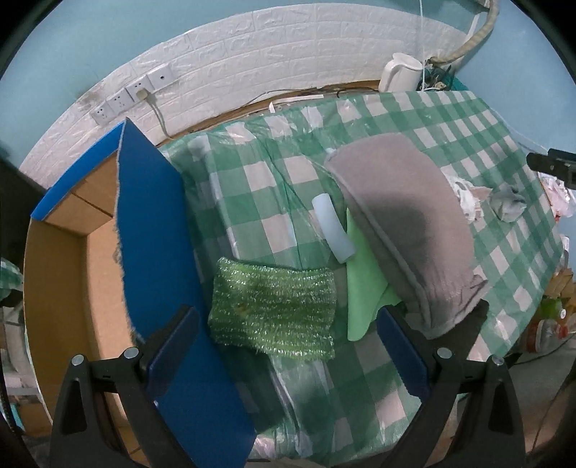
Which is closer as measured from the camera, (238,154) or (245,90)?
(238,154)

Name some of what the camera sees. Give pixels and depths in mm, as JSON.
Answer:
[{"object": "green sponge", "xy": [273, 309], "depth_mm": 172}]

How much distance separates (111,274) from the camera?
0.220 meters

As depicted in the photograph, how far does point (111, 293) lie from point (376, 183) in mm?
333

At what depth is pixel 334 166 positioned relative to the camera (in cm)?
21.6

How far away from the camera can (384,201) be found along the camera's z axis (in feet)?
0.595

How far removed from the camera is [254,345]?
0.166 metres

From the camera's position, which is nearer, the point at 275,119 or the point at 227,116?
the point at 275,119

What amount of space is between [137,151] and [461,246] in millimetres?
279

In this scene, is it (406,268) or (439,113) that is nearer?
(406,268)

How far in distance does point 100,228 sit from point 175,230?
0.598 ft

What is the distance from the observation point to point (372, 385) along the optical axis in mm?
164

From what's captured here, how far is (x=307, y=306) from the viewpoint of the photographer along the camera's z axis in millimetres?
177

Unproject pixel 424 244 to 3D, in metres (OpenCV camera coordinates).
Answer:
(0.108, 0.002, 0.150)

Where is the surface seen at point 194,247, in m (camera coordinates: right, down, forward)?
(-0.094, 0.005, 0.214)

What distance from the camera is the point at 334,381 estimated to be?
0.546 feet

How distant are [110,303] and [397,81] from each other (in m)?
0.962

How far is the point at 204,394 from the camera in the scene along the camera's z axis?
120 millimetres
